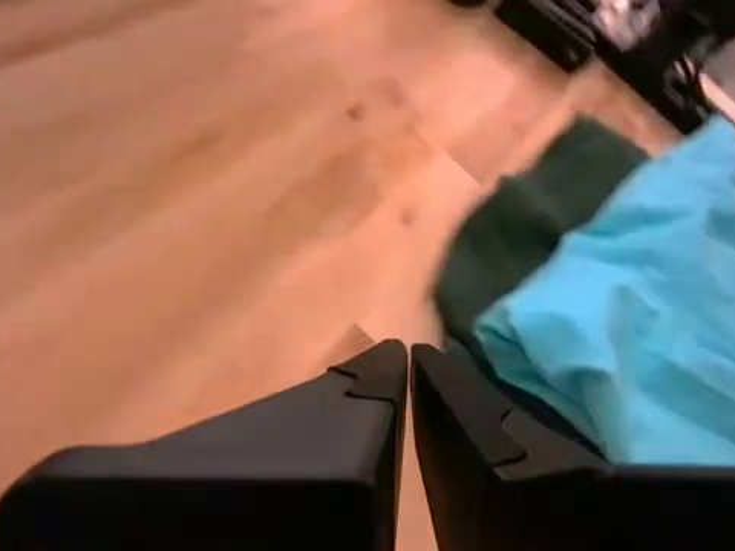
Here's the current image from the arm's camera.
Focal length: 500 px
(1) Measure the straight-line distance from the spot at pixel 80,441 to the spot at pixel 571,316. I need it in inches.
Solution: 10.2 inches.
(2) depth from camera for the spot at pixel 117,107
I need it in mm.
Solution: 325 millimetres.
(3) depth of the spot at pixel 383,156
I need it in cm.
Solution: 39.4 centimetres.
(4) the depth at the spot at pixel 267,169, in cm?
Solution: 34.6 centimetres.
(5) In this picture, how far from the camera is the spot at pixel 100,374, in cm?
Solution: 24.9 centimetres.
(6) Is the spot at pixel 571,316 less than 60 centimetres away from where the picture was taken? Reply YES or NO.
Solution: YES.
